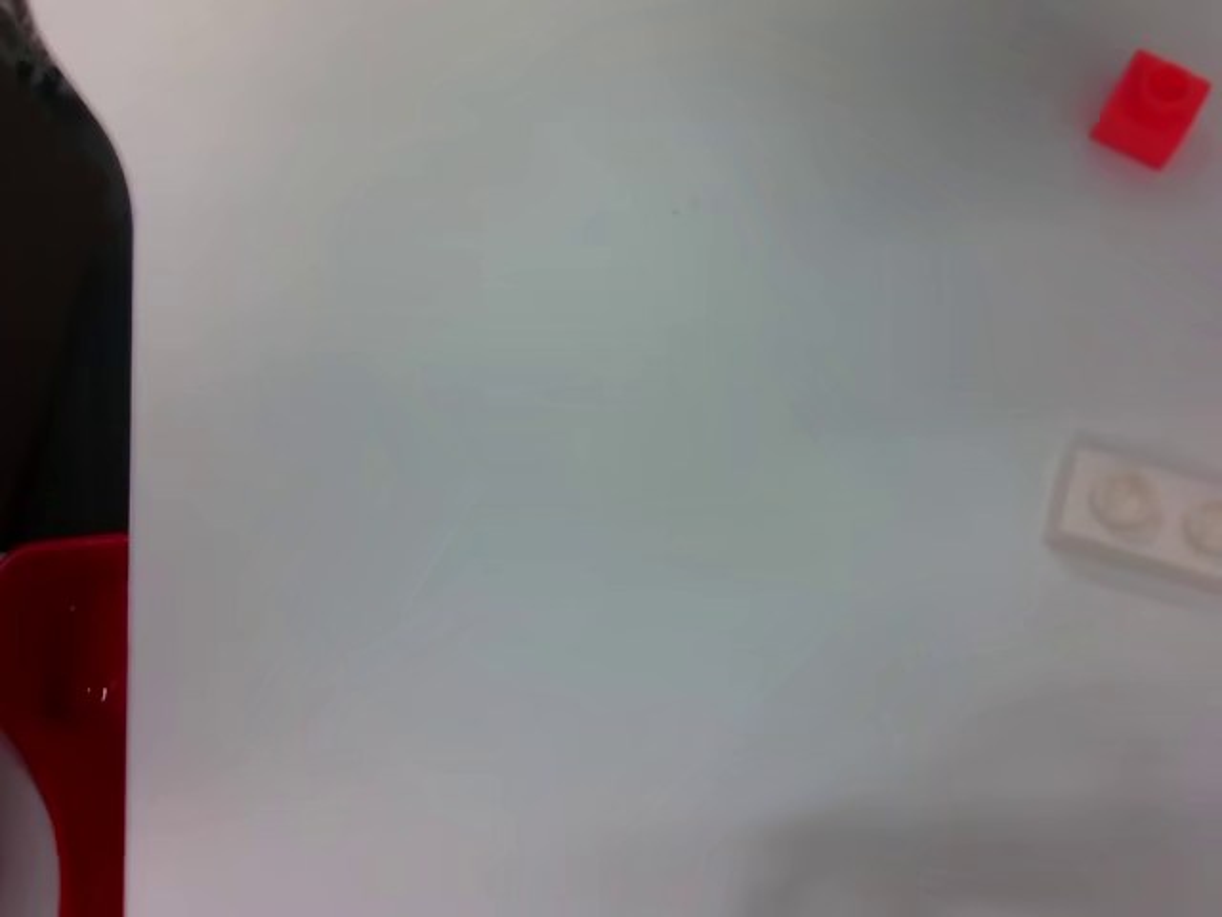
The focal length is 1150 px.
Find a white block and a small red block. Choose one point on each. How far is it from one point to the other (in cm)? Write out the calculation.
White block: at (1131, 507), depth ~ 20.2 cm
Small red block: at (1152, 109), depth ~ 21.5 cm
Gap across the image ~ 7.3 cm
Depth gap = 21.5 - 20.2 = 1.3 cm
Straight-line distance = sqrt(gap across the image**2 + depth gap**2) = sqrt(7.3**2 + 1.3**2) = 7.4 cm
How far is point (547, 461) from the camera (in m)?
0.21
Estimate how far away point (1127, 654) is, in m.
0.20
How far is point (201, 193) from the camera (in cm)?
22.8
